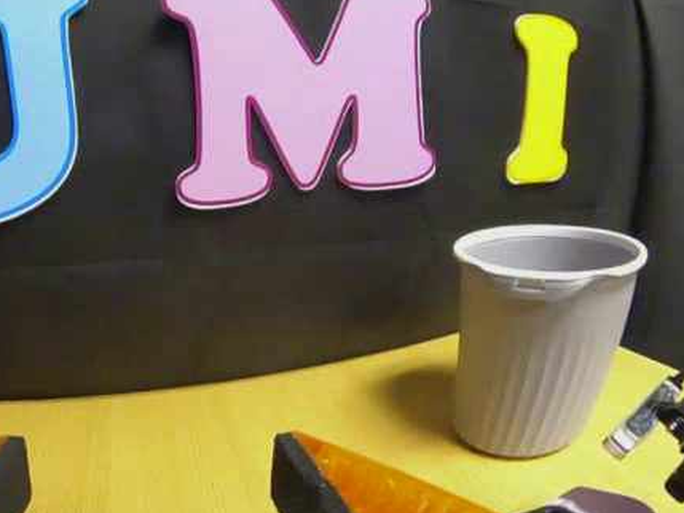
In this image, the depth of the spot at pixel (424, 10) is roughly 0.635 m.
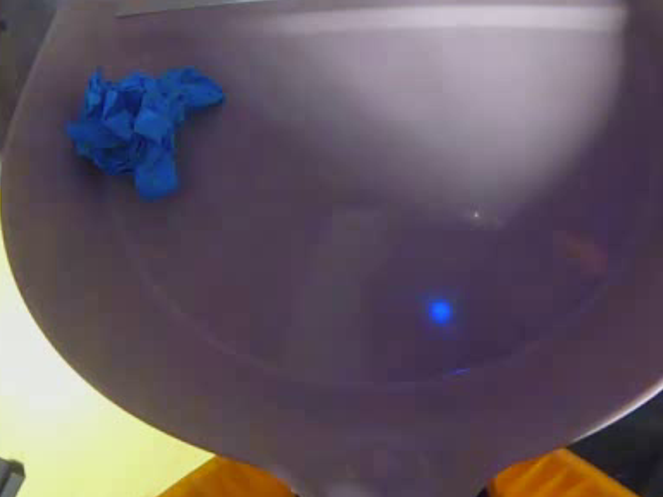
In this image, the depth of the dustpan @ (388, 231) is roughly 0.171 m.
